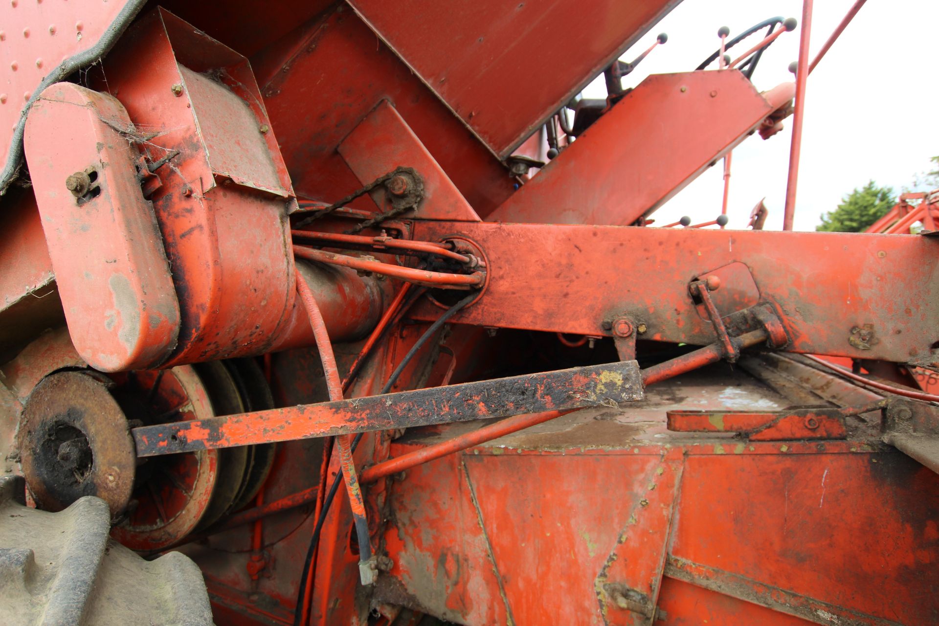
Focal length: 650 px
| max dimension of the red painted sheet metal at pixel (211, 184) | 0.577 m |
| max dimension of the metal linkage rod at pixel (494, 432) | 1.120 m |
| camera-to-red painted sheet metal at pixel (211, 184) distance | 1.016 m |
